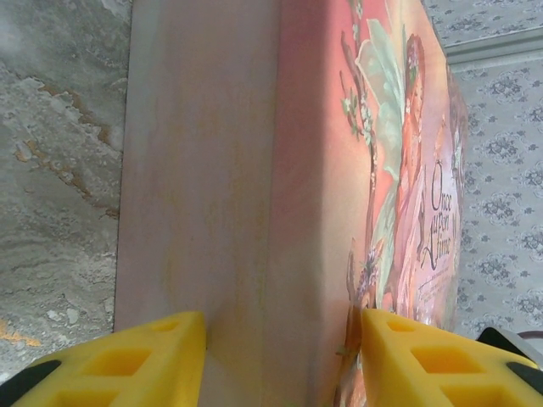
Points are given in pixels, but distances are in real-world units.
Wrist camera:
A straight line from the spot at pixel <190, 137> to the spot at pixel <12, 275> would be 6.7 centimeters long.
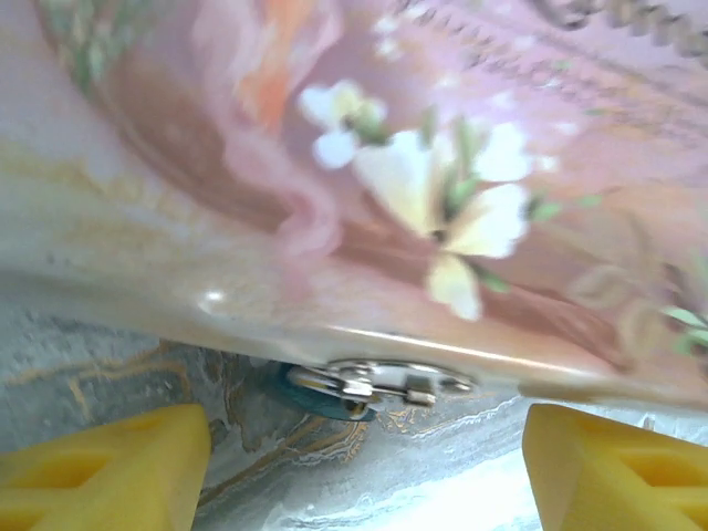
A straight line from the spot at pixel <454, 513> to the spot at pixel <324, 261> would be 12.2 centimeters long.
